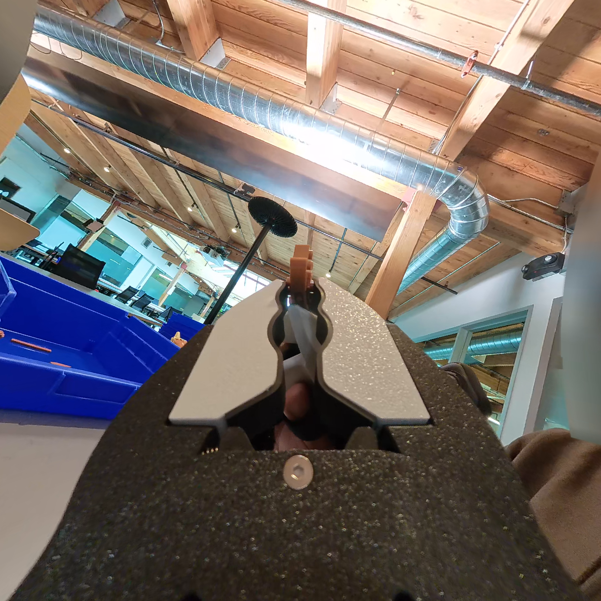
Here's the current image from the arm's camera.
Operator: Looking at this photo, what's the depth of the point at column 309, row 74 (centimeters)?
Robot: 202.1
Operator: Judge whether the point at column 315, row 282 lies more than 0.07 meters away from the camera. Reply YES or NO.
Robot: YES
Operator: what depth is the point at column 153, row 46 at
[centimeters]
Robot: 210.8
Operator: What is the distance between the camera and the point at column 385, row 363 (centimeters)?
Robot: 7.8
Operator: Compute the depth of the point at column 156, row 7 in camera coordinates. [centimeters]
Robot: 244.9
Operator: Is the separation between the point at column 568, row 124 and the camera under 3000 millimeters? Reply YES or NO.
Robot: YES
